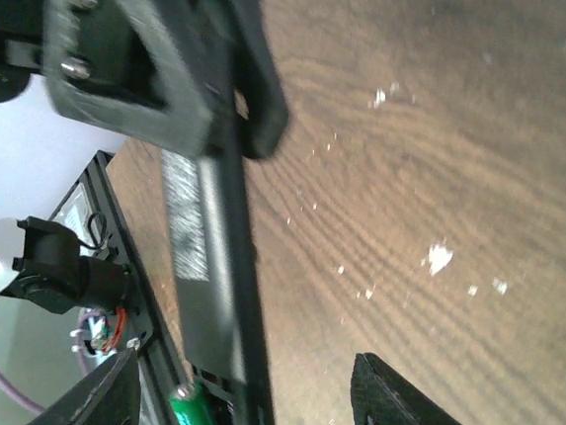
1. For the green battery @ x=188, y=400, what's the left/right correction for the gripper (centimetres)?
left by 2 cm
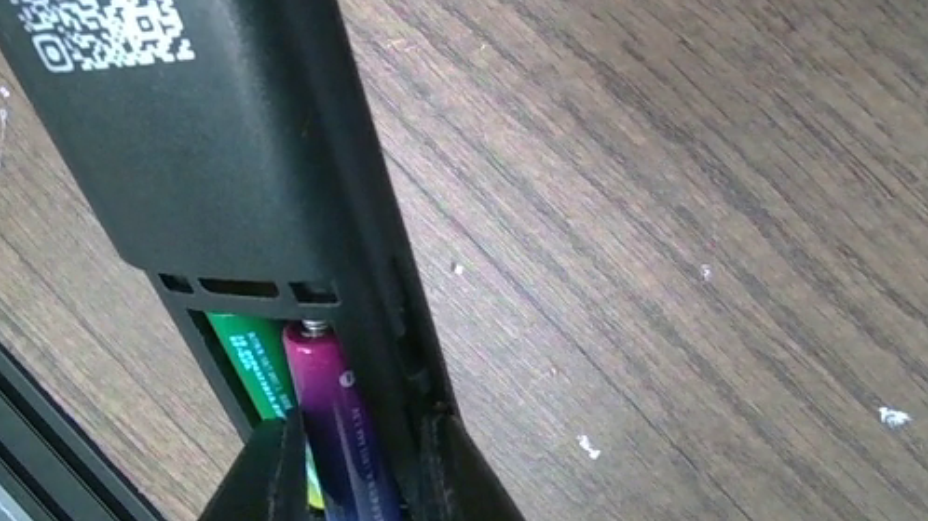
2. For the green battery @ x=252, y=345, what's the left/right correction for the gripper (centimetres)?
left by 2 cm
